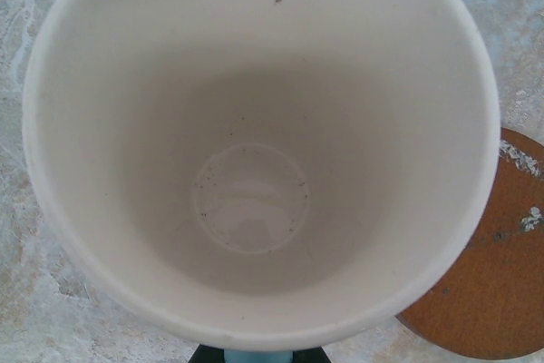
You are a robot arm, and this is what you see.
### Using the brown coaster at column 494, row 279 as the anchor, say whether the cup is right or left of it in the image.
left

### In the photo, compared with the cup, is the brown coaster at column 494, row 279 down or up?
down

